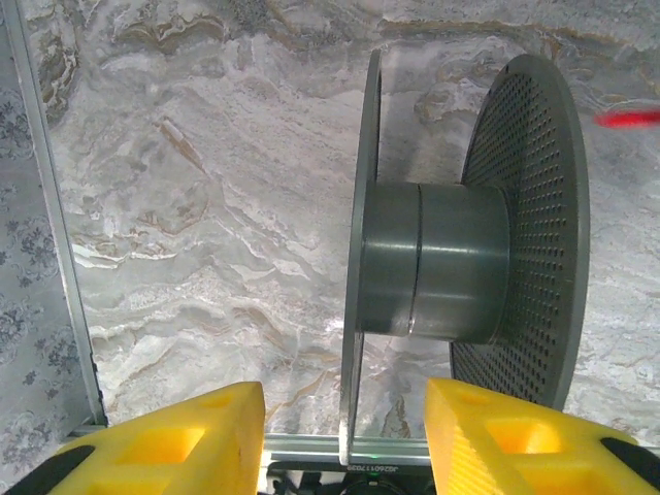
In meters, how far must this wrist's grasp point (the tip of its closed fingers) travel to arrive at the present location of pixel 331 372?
0.266

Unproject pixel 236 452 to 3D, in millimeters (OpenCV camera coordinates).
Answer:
(-18, 37, 73)

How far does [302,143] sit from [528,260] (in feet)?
0.642

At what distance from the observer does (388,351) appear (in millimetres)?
337

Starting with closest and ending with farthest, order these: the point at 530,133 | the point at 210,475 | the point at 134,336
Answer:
the point at 210,475
the point at 530,133
the point at 134,336

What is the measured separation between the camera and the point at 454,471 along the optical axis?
0.236 ft

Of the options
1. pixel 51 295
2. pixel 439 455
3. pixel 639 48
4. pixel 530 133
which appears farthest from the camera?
pixel 51 295

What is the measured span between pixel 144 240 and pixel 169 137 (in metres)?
0.090

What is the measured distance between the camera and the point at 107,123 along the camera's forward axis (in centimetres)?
32.2

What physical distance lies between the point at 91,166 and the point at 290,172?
169mm

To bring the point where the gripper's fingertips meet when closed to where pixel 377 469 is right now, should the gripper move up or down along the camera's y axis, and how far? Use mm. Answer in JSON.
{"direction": "down", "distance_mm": 164}

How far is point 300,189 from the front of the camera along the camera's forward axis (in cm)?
31.5

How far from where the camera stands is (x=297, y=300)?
33.7cm

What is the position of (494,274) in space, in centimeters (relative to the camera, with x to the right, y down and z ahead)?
(7.2, 1.2, 18.2)

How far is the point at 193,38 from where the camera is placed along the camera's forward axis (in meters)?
0.299

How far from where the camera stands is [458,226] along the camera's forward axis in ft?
0.609

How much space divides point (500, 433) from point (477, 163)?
0.204 m

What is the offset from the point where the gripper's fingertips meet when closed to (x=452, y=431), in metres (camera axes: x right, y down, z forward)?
(0.020, -0.002, -0.021)

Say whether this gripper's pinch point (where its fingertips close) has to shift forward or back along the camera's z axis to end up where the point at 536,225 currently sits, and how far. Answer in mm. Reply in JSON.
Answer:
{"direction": "forward", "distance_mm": 65}

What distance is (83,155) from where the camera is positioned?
1.085ft

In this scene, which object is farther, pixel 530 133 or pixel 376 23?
pixel 376 23

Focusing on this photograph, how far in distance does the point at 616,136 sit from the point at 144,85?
13.71 inches

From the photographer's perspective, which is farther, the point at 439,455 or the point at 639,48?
the point at 639,48

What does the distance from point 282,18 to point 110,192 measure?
0.196 metres

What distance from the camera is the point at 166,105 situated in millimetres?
313

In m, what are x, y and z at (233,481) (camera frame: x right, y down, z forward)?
(-0.018, 0.041, 0.070)
